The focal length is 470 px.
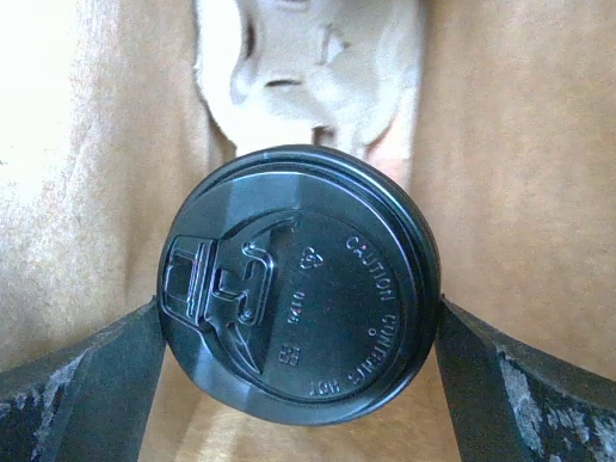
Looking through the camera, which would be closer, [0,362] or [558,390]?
[558,390]

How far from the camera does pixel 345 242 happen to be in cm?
11.9

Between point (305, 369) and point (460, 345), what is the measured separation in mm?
42

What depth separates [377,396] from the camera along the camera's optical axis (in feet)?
0.403

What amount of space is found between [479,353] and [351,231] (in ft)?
0.138

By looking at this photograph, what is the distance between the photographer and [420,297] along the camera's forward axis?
11.7 cm

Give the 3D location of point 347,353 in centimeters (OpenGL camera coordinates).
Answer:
(1.1, -3.2, -12.2)

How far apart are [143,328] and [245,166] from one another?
0.176ft

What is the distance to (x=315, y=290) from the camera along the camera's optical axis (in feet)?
0.401

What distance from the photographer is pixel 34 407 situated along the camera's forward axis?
0.080m

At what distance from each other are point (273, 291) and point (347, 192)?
0.033 metres

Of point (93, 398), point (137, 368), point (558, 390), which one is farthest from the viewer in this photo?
point (137, 368)

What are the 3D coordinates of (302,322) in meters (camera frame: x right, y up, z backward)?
(-0.001, -0.025, -0.124)

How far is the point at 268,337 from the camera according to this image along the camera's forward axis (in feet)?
0.420

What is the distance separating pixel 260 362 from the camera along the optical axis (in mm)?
130

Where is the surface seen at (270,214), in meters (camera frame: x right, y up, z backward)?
(-0.010, 0.004, -0.124)

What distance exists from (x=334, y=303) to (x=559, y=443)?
6.2 centimetres

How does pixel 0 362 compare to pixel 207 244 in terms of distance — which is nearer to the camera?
pixel 0 362

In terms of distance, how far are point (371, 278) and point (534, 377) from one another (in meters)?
0.046

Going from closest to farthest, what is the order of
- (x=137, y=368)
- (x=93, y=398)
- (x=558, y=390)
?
(x=558, y=390) → (x=93, y=398) → (x=137, y=368)

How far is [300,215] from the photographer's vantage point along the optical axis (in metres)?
0.121

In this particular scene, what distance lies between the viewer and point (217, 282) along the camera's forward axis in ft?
0.429

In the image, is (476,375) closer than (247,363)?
Yes
